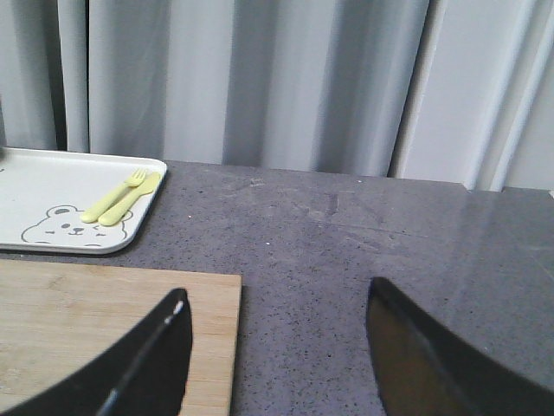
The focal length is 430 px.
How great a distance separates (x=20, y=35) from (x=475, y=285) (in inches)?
28.41

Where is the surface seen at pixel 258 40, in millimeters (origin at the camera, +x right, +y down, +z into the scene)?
(-25, -251, 682)

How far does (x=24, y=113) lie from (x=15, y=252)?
0.335m

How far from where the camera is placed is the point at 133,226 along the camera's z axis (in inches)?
20.73

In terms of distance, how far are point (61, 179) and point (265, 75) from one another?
35.2 cm

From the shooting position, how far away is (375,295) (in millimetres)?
104

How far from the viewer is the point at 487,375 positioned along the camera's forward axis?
0.069 meters

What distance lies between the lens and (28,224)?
1.672 ft

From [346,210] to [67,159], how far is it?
0.446 meters

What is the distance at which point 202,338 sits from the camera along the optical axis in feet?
1.174

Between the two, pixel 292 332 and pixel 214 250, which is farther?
pixel 214 250

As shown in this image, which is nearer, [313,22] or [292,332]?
[292,332]

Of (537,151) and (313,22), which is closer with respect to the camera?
(313,22)

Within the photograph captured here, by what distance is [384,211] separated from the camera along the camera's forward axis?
64.2 centimetres

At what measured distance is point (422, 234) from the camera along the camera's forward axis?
59.0 centimetres

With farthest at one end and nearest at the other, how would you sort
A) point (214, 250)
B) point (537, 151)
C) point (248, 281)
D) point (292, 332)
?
point (537, 151)
point (214, 250)
point (248, 281)
point (292, 332)

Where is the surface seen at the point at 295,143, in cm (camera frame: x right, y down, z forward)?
(3.8, -9.7, 75.9)

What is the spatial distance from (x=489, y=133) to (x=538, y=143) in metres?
0.098

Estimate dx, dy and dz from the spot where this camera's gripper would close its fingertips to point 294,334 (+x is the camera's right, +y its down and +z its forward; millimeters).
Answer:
(16, 94, 278)

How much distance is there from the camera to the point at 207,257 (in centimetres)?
49.1

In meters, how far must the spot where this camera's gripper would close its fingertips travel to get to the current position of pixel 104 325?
0.295

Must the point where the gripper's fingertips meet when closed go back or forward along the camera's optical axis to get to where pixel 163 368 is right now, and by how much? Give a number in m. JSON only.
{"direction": "back", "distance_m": 0.030}

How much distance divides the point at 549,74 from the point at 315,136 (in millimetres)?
379

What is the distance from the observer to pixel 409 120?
0.734m

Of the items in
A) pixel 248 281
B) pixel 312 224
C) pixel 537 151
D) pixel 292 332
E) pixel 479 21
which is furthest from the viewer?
pixel 537 151

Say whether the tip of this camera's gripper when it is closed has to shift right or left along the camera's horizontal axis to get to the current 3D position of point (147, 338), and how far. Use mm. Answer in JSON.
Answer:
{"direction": "left", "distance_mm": 28}

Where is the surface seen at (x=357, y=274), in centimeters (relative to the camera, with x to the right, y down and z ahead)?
(9.7, 8.8, 49.2)
